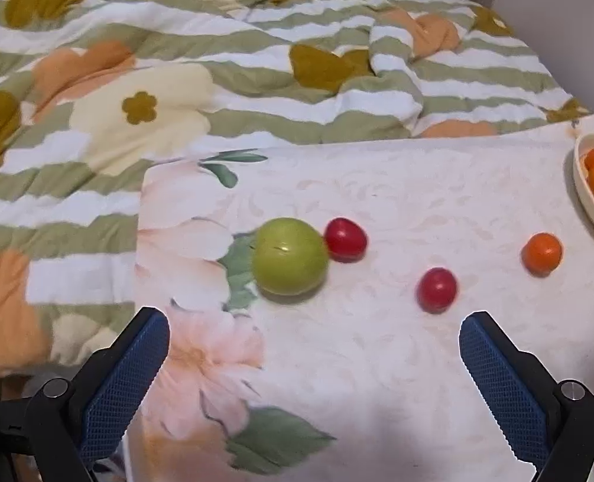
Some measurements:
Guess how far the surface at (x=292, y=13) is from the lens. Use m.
Close to 0.829 meters.
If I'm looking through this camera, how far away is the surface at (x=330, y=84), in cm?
Maybe 64.9 centimeters.
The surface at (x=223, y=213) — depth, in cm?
30.1 centimeters from the camera.
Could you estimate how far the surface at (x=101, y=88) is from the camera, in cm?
I'd say 57.7 centimeters.
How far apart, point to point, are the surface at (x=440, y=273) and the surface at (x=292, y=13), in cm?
About 85.5 centimeters.
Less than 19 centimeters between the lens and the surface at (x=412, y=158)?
Nope
